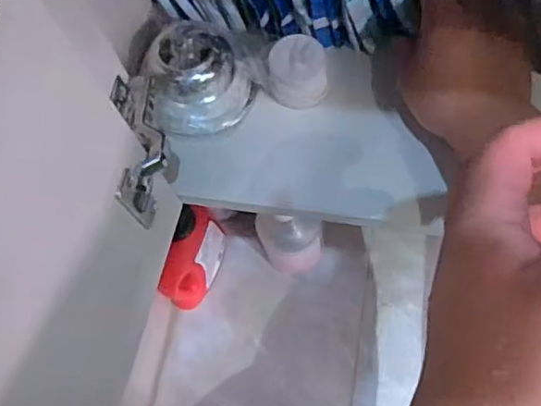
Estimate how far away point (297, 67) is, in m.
0.464
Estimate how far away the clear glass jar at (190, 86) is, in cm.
47.9
